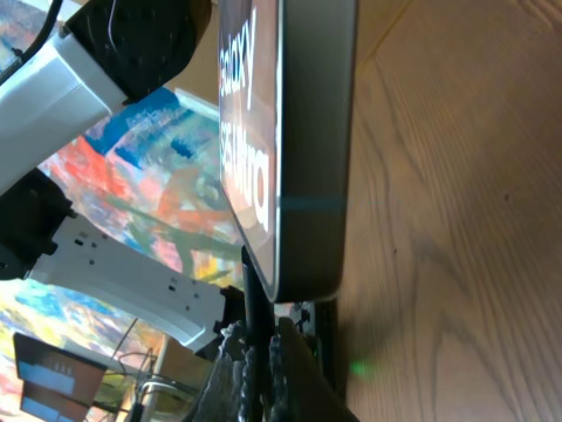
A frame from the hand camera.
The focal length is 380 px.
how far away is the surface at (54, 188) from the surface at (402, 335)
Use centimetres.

Best guess: 37.9 centimetres.

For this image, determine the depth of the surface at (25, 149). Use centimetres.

The surface at (25, 149) sits about 27.3 centimetres away.

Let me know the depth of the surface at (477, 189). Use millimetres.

Close to 386 millimetres.

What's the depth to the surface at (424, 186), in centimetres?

Looks like 46.1 centimetres.

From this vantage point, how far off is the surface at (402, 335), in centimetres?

That's 39.9 centimetres.

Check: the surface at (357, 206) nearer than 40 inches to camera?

Yep.

